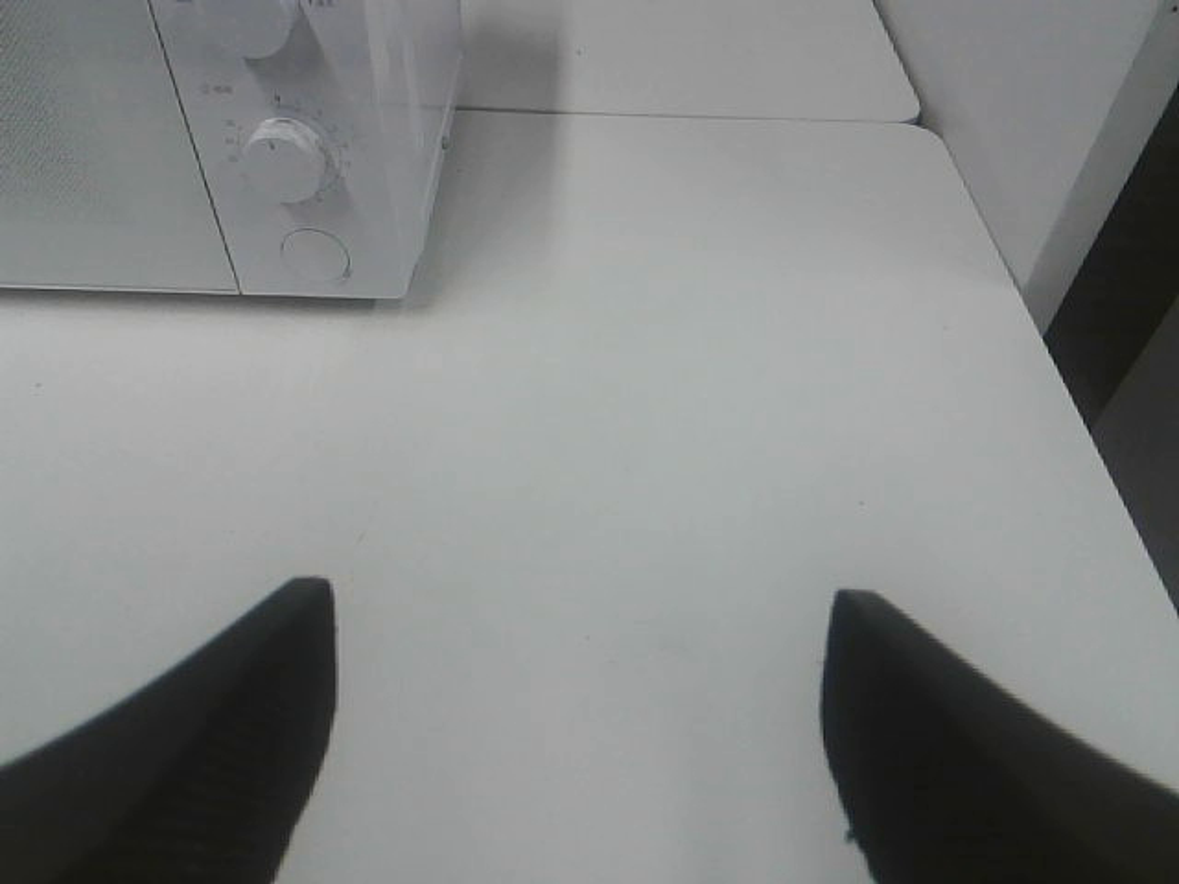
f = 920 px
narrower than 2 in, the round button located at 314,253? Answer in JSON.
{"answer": true}
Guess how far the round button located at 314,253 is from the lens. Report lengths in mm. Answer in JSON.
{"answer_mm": 475}
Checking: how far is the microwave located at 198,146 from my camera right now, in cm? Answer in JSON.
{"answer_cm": 42.8}
